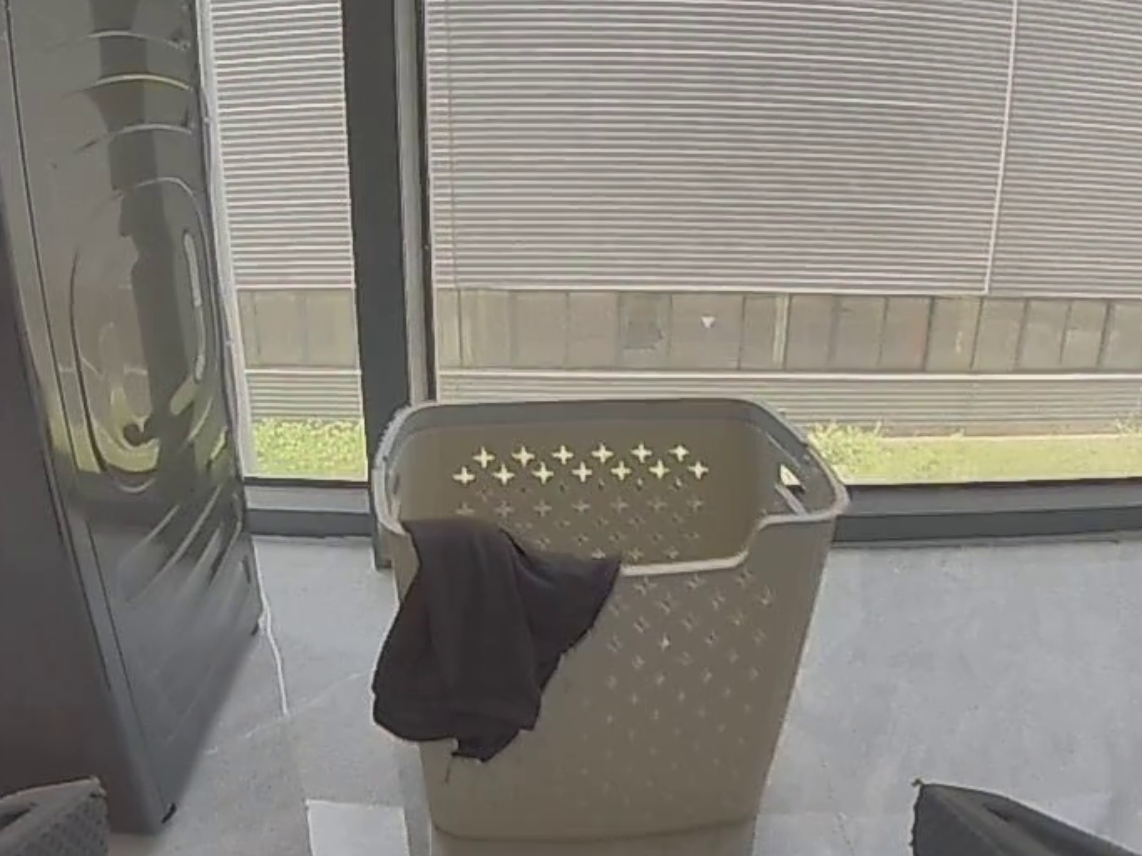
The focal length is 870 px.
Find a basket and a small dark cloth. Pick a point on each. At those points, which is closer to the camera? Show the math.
Basket: pixel (713, 505), depth: about 89.0 cm
Small dark cloth: pixel (490, 612), depth: about 60.3 cm
Comparison: 60.3 < 89.0
Answer: small dark cloth
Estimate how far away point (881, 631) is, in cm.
103.7
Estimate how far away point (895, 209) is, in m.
1.168
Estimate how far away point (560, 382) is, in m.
1.284
